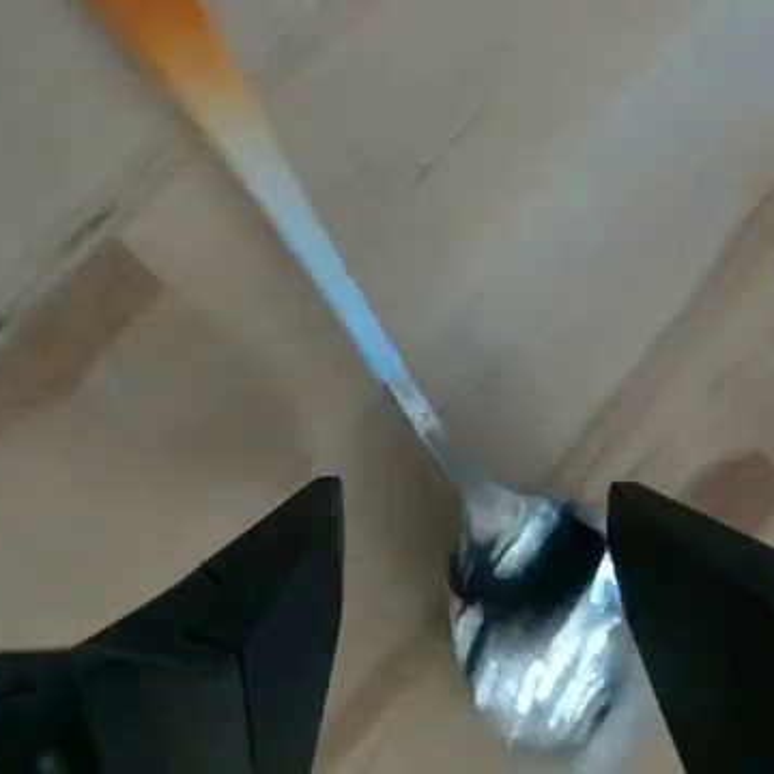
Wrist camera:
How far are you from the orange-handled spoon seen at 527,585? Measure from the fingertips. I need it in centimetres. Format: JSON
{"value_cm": 1.8}
